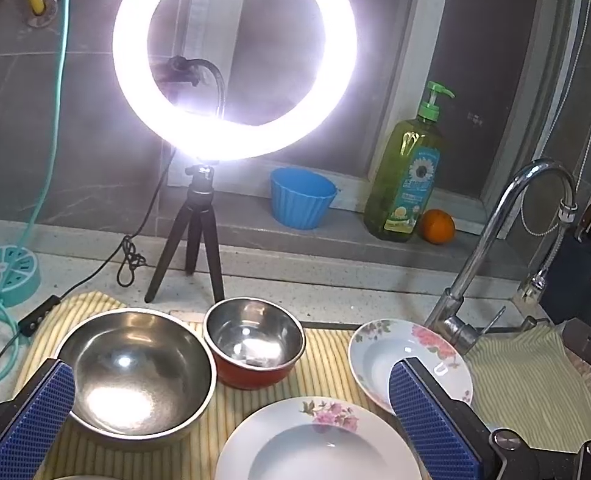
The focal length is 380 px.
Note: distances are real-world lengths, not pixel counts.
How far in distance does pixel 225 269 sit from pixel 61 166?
11.92 inches

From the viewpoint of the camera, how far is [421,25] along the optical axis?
560 mm

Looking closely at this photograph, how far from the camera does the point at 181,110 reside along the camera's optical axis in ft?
1.178

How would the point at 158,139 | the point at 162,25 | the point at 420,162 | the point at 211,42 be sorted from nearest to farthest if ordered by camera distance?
the point at 162,25
the point at 158,139
the point at 211,42
the point at 420,162

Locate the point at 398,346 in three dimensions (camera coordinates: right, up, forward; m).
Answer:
(0.144, -0.143, 0.486)

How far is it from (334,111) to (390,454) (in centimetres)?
54.2

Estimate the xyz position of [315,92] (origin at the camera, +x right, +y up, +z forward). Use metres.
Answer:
(0.026, 0.164, 0.397)

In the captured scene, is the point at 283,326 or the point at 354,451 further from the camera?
the point at 283,326

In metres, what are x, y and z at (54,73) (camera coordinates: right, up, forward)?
(-0.311, 0.230, 0.389)

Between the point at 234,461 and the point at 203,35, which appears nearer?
the point at 234,461

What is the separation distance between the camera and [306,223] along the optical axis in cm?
59.9

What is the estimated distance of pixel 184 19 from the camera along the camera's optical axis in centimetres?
47.5

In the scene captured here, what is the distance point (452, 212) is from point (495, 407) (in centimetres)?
47.2

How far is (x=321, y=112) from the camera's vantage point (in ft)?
1.348

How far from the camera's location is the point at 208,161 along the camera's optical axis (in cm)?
41.9

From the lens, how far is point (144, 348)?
33.1cm

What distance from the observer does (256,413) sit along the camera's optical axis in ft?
1.076

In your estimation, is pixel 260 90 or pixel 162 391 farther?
pixel 260 90

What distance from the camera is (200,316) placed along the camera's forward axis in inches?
19.44

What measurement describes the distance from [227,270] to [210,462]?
1.098 ft

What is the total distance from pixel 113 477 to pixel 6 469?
268mm

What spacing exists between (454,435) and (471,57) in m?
0.776

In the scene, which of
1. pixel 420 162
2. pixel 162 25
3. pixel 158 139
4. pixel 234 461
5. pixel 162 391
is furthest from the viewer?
pixel 420 162
